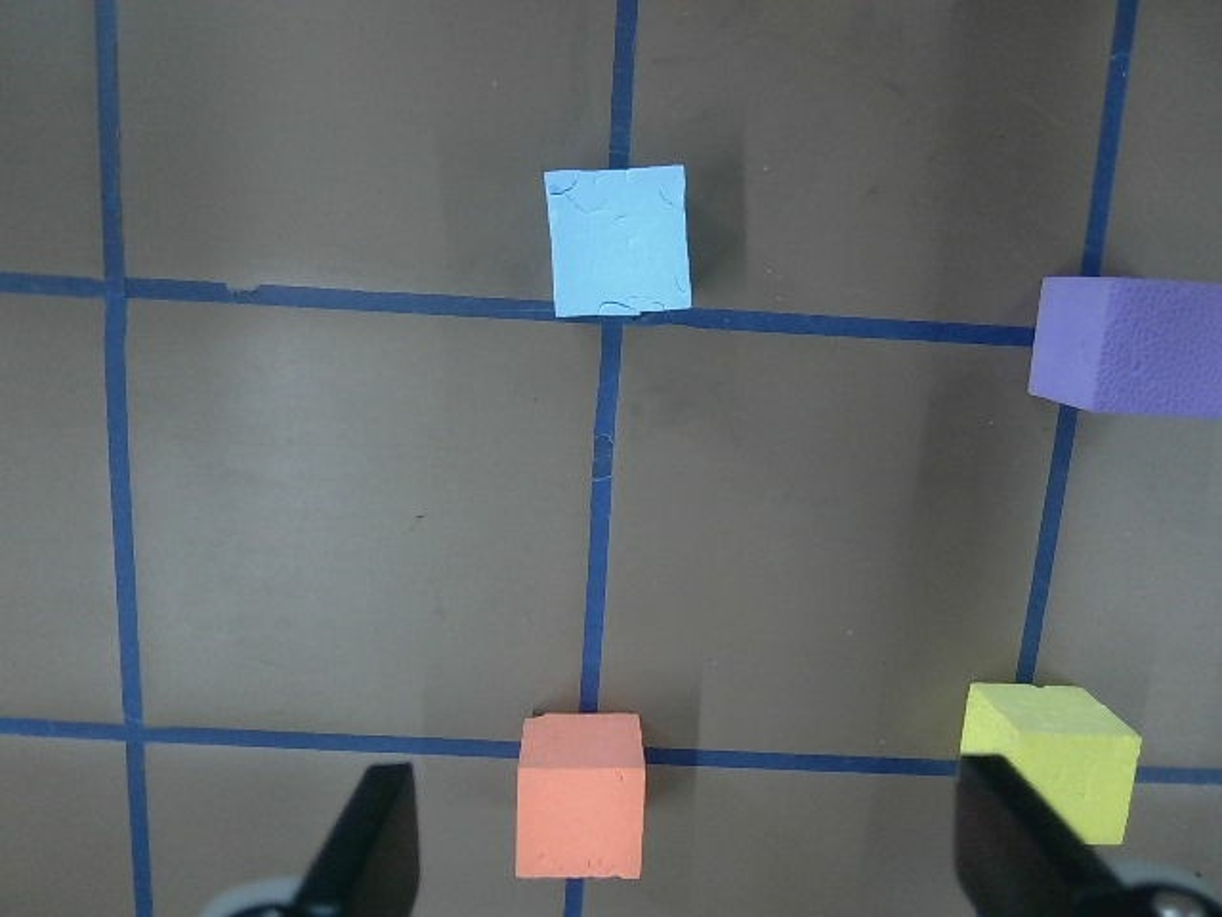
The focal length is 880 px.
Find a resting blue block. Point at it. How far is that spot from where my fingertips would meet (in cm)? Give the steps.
Where the fingertips would meet: at (682, 784), depth ≈ 16.0 cm
Resting blue block: at (617, 220), depth ≈ 37.7 cm
Ahead = object depth - fingertip depth = 37.7 - 16.0 = 21.7 cm
Right of the fingertips ≈ -1.3 cm
Down from the fingertips ≈ -15.9 cm
Total distance = sqrt(ahead^2 + right^2 + down^2) = sqrt(21.7^2 + (-1.3)^2 + (-15.9)^2) = 26.9 cm
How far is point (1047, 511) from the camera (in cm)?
46.7
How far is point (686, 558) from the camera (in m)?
0.468
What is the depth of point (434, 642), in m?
0.474
